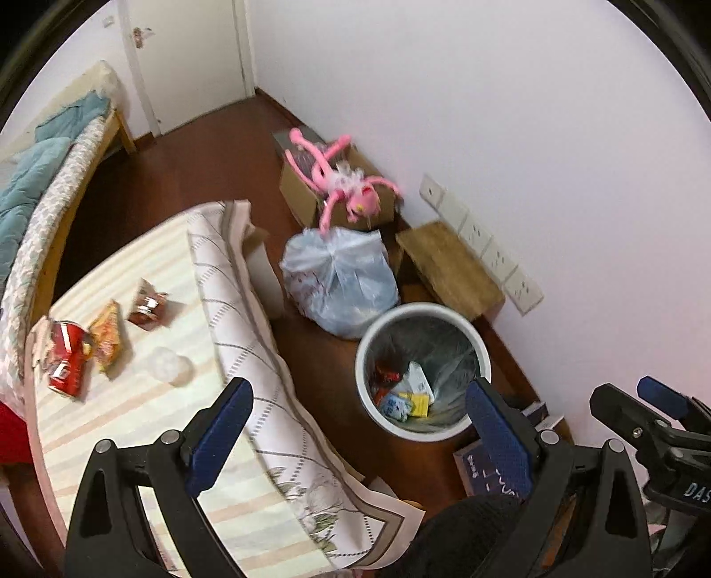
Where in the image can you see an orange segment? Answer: I can't find the orange segment in this picture.
Give the pixel coordinates of a dark red wrapper. Answer: (149, 305)
10 inches: is the white trash bin farther than that from the camera? Reply YES or NO. Answer: YES
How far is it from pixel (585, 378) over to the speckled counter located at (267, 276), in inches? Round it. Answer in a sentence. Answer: There isn't a speckled counter in this view.
Where in the image can you see the tied plastic bag? Answer: (342, 280)
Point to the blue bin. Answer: No blue bin in view, so I can't say.
